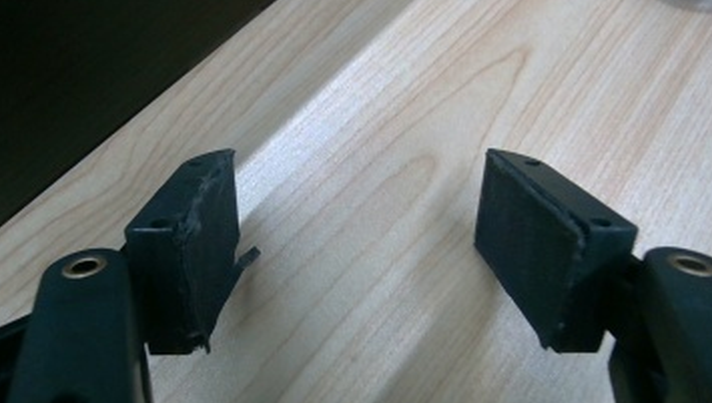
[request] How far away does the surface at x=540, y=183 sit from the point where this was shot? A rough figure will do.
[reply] In camera coordinates, the surface at x=540, y=183 has a depth of 0.08 m.
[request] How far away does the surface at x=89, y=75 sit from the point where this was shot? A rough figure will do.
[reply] In camera coordinates, the surface at x=89, y=75 has a depth of 0.09 m.
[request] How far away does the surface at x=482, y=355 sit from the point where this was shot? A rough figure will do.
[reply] In camera coordinates, the surface at x=482, y=355 has a depth of 0.10 m.
